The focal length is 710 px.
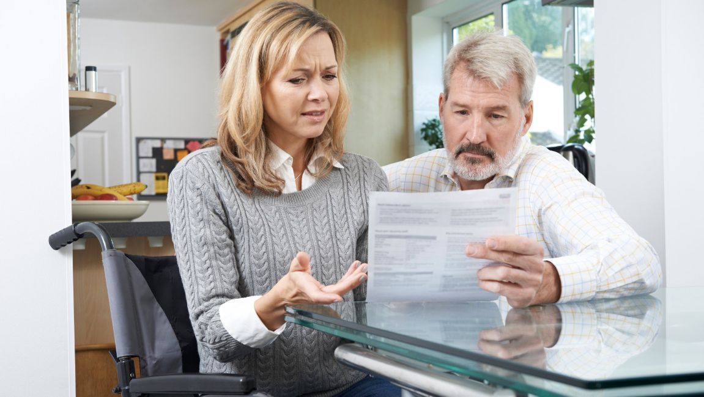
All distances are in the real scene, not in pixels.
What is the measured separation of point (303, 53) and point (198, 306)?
56 cm

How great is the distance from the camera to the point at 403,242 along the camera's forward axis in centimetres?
101

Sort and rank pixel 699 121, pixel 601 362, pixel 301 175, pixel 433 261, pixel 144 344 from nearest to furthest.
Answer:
pixel 601 362 → pixel 433 261 → pixel 144 344 → pixel 301 175 → pixel 699 121

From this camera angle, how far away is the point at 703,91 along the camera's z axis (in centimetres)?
211

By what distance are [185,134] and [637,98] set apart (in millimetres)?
5054

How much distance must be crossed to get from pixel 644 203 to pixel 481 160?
2.51 feet

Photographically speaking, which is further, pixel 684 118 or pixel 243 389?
pixel 684 118

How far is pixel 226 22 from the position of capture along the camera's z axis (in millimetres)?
5887

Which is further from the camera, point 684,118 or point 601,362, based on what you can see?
point 684,118

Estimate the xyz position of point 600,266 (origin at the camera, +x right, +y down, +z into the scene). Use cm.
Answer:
(46, 13, 132)

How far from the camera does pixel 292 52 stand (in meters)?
1.45

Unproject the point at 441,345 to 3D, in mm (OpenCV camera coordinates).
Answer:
(97, 158, 763)

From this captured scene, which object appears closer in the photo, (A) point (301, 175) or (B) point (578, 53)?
(A) point (301, 175)

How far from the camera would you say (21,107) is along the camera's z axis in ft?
5.34

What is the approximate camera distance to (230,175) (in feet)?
4.71

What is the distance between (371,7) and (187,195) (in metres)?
3.43

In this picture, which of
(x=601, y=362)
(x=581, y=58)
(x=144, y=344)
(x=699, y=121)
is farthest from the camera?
(x=581, y=58)

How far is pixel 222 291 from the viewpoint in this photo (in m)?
1.32

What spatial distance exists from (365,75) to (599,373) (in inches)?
159

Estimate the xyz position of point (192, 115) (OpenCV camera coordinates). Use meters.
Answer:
(-1.49, -0.78, 6.63)

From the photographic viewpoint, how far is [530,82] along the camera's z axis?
1.74 metres

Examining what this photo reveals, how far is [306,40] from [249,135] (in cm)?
23

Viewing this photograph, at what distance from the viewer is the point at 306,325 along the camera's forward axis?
1067 mm
